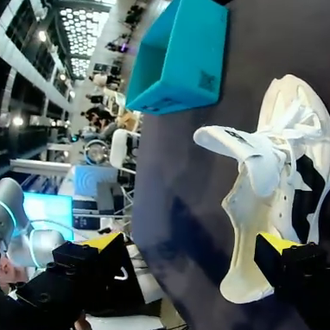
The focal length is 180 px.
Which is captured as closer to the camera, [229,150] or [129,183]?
[229,150]

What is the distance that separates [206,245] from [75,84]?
26.816ft

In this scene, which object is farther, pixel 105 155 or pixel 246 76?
pixel 105 155

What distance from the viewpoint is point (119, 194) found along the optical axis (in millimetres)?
2802

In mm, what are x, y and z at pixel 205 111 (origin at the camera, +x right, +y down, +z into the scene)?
(96, -131, 424)

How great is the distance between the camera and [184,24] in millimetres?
308

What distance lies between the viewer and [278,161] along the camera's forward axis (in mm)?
137

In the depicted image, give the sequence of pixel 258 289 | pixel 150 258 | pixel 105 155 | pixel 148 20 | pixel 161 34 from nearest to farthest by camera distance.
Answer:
pixel 258 289 → pixel 161 34 → pixel 150 258 → pixel 105 155 → pixel 148 20

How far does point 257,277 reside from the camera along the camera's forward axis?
15.4 centimetres

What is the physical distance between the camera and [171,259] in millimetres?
523

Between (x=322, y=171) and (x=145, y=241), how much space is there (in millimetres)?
747

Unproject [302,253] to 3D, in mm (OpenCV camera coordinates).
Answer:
(61, 41, 58)

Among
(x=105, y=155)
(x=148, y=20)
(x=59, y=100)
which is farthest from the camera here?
(x=59, y=100)

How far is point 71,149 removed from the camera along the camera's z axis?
251.25 inches

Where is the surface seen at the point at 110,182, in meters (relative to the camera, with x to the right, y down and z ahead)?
(-0.931, 0.296, 3.021)

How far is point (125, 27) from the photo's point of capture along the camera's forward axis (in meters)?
5.64

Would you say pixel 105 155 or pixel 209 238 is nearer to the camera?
pixel 209 238

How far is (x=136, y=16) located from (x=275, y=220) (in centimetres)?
808.6

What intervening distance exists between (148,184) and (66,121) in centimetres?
748.3

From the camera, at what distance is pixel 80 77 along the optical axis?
655.3 centimetres

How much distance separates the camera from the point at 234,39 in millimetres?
330

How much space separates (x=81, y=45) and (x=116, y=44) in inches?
63.40

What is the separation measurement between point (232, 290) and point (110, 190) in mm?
2887
